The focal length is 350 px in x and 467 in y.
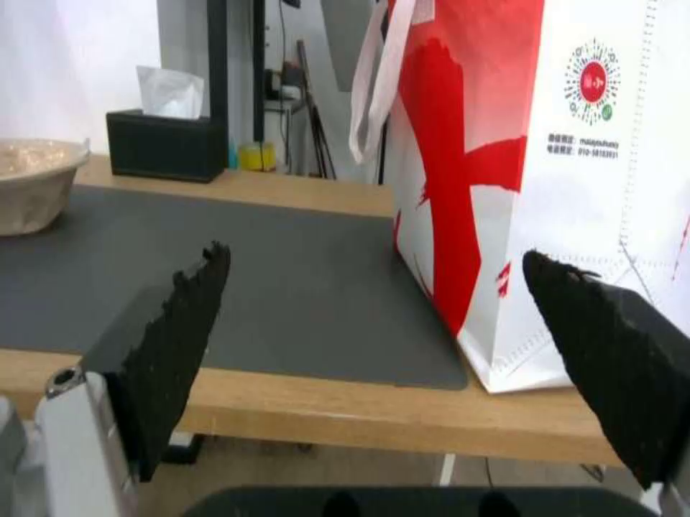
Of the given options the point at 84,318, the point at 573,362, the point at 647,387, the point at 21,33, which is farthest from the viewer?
the point at 21,33

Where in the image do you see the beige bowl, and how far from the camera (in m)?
(32,182), 0.414 m

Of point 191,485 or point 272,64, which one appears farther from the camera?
point 272,64

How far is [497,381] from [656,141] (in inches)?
7.31

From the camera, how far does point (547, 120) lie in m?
0.250

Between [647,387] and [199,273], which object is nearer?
[647,387]

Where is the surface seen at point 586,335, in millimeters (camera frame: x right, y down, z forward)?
(65, 15, 91)

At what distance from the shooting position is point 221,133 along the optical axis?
792mm

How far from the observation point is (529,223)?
264 millimetres

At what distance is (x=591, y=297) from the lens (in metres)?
0.088

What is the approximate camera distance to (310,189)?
76.9 centimetres

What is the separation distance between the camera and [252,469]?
1.167m

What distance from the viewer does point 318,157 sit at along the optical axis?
2750 millimetres

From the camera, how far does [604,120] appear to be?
0.253m

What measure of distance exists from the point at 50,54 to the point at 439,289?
0.983 m

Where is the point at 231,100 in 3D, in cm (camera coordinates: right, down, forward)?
(-38.1, -40.5, 116.7)

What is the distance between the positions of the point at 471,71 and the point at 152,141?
0.657 meters

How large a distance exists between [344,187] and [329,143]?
214.8 cm
